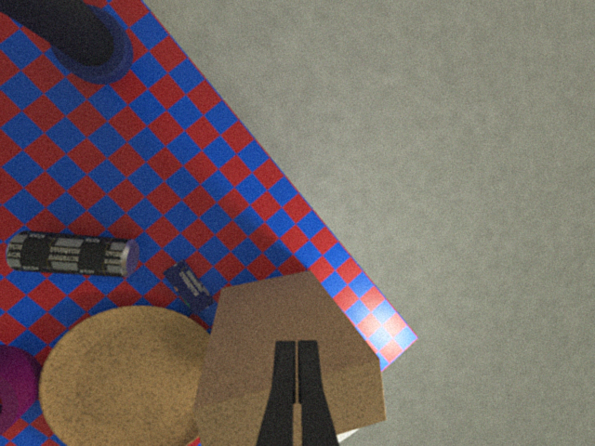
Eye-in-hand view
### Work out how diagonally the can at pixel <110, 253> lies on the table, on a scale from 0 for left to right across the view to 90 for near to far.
Approximately 7°

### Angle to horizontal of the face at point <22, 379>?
Approximately 90°

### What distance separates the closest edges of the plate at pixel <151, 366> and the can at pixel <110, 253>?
Approximately 5 cm

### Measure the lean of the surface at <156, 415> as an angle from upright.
Approximately 90°

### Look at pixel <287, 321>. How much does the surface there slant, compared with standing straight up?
Approximately 0°

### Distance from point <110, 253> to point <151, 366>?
Approximately 20 cm

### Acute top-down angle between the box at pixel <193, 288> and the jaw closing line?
Approximately 59°

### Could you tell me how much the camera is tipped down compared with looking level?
Approximately 77°

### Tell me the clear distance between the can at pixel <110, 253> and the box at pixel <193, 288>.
Approximately 4 cm

